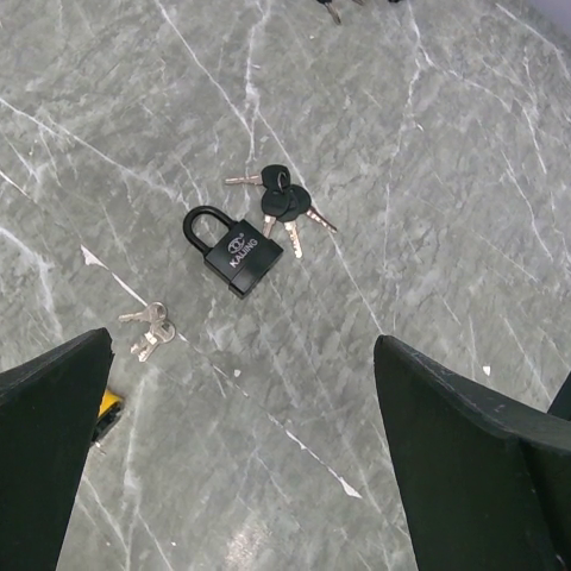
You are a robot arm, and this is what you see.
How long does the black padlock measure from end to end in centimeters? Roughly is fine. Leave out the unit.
9
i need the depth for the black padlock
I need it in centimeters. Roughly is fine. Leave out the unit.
40
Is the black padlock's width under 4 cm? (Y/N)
N.
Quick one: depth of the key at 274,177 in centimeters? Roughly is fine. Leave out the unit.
45
